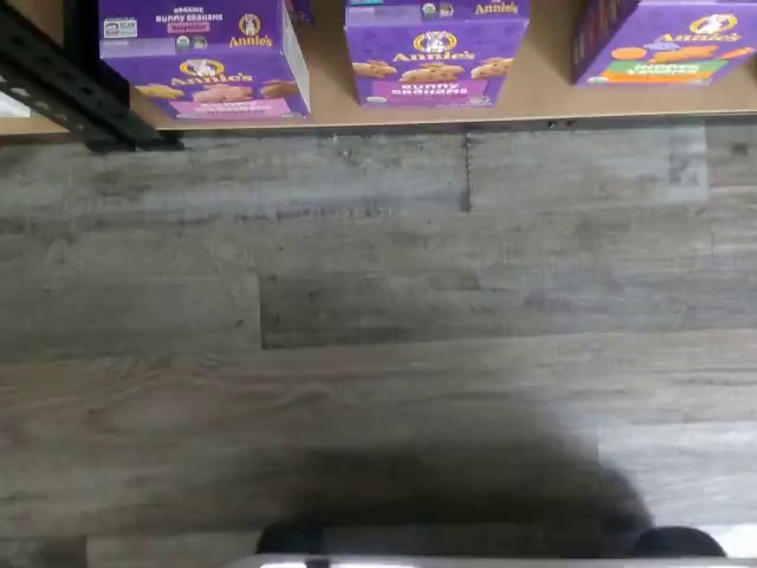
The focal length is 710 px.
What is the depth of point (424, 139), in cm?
80.5
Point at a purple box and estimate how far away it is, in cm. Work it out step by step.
Location: (421, 53)
Opposite edges: (350, 53), (516, 53)
Size in pixels = 516 - 350 = 166 px
Real size: about 13.7 cm
Distance = focal length * real size / size in pixels = 710 * 13.7 / 166 = 58.6 cm
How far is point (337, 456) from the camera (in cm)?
78.7
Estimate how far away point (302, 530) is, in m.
0.71
